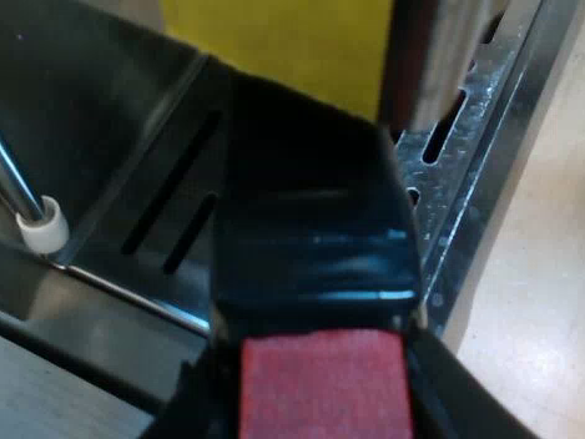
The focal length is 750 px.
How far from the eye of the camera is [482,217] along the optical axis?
272mm

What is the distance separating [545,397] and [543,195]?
0.092m

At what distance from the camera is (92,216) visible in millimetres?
265

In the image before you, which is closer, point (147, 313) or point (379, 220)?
point (379, 220)

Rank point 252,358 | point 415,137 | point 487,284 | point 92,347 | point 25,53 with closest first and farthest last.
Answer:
point 252,358, point 25,53, point 92,347, point 415,137, point 487,284

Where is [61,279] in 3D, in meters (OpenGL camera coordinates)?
(-0.078, -0.020, -0.255)

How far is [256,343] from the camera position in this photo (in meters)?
0.093

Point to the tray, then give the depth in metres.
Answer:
[104,150], 0.261 metres

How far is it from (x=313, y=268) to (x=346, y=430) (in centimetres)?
1.9

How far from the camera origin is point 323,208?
0.097m

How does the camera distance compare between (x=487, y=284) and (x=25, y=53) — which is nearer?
(x=25, y=53)

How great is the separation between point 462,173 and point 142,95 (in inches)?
4.70

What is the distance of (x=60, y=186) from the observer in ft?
0.796

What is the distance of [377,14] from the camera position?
0.233 feet

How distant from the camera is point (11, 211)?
22.0 cm

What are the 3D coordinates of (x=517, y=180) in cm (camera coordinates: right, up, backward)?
(8.9, 1.6, -30.1)

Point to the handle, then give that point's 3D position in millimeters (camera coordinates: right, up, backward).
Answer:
[309, 237], at (2, -2, -95)

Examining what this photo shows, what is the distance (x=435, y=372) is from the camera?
0.098 metres

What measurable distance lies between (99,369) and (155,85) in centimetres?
10.5
